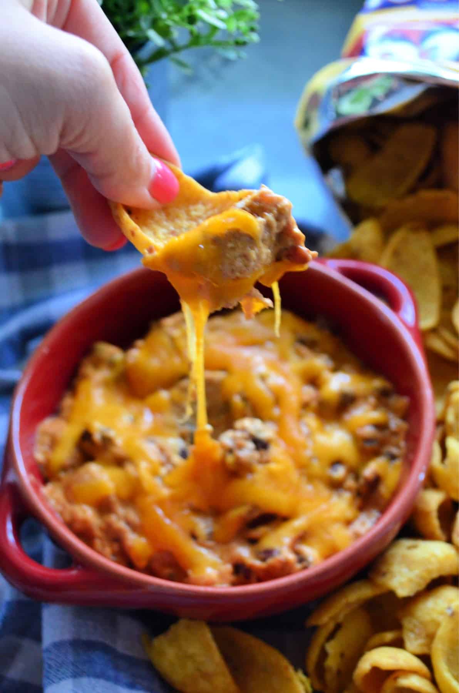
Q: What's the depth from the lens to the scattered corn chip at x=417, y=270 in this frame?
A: 43.4 cm
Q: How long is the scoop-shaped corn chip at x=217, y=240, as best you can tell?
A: 5.6 cm
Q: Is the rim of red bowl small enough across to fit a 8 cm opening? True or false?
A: False
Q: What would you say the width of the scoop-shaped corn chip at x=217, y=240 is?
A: 3.4 cm
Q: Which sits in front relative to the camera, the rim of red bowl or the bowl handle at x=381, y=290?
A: The rim of red bowl
